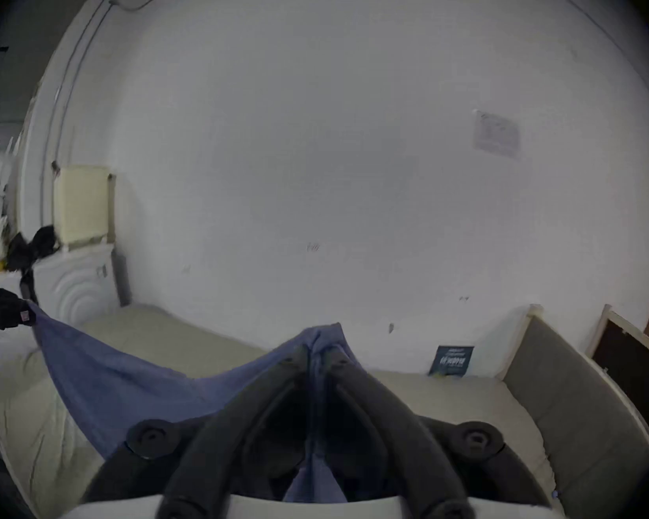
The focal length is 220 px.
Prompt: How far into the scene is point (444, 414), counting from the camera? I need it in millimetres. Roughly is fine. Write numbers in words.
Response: five hundred seventy-seven millimetres

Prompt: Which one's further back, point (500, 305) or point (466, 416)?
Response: point (500, 305)

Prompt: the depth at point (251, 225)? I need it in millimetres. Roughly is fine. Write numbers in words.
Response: eight hundred fifty millimetres

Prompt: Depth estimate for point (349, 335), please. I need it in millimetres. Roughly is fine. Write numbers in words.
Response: eight hundred seventy-five millimetres

